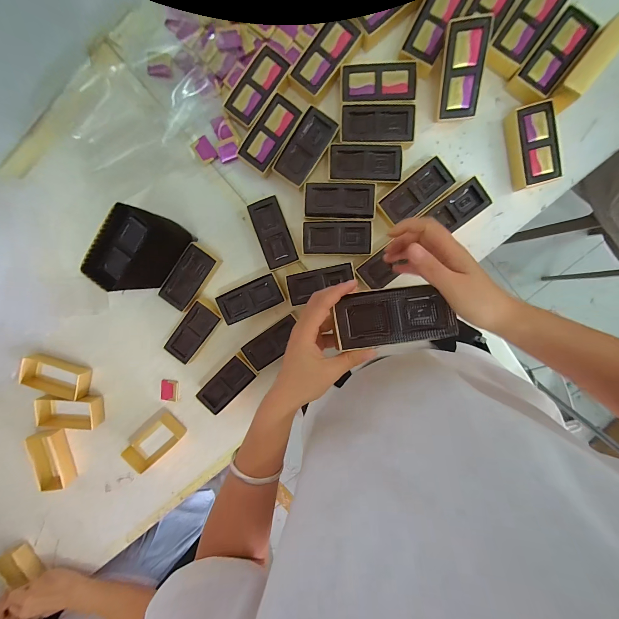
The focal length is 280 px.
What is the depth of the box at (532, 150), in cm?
43.8
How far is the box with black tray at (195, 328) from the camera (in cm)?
51.8
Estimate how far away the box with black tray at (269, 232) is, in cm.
47.8
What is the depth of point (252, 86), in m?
0.438
